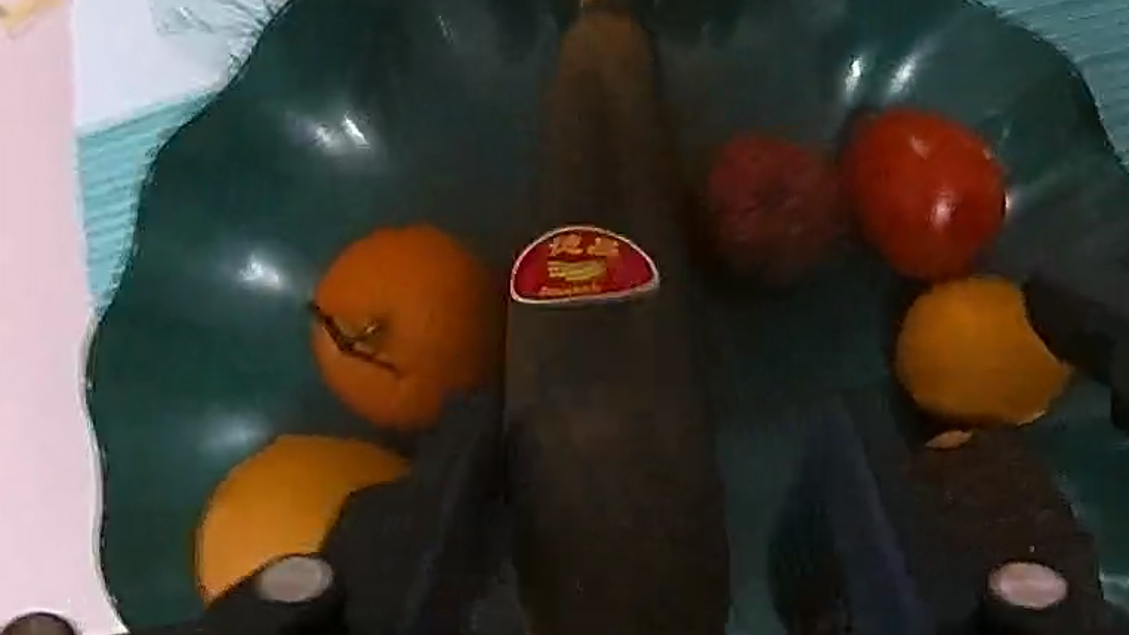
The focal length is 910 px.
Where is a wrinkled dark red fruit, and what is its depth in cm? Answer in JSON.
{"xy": [774, 206], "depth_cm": 17.3}
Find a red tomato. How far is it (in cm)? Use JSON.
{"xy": [929, 194], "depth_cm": 17.6}
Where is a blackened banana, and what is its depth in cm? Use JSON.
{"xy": [610, 483], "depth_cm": 10.3}
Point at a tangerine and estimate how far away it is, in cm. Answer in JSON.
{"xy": [401, 318], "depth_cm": 16.1}
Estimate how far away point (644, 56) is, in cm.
17.5
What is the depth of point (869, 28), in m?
0.20
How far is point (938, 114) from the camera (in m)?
0.20
